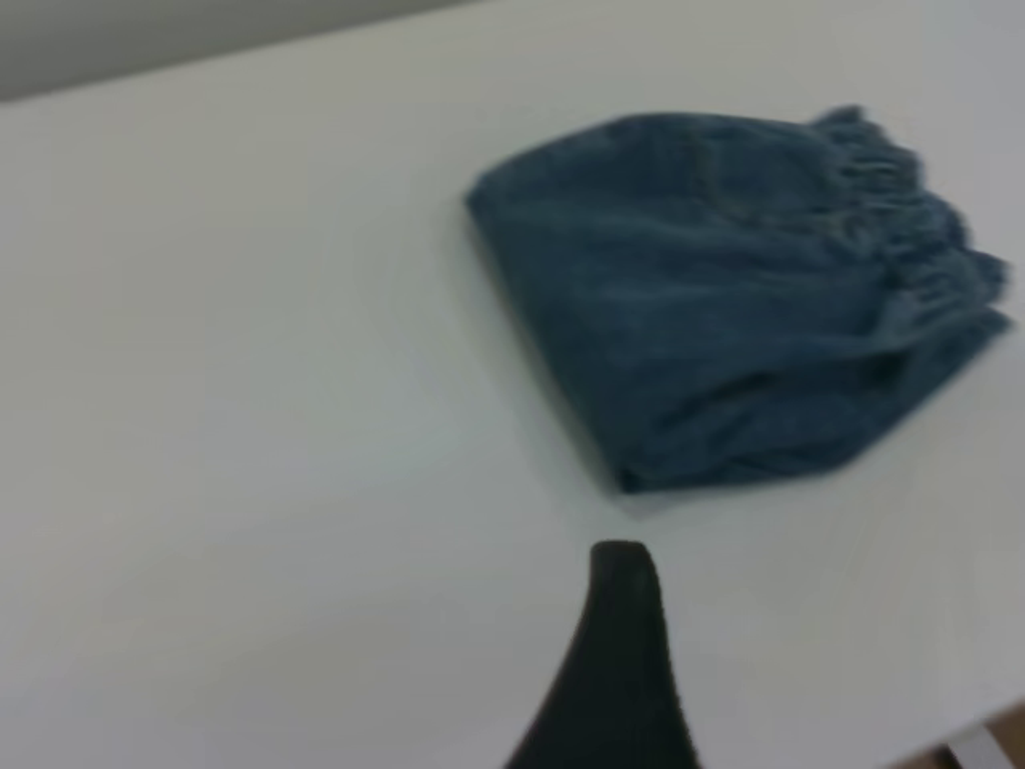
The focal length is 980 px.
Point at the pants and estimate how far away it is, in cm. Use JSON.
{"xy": [721, 289], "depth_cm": 51.6}
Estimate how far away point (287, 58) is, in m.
0.690
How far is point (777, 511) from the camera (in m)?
0.499
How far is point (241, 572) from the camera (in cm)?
46.4
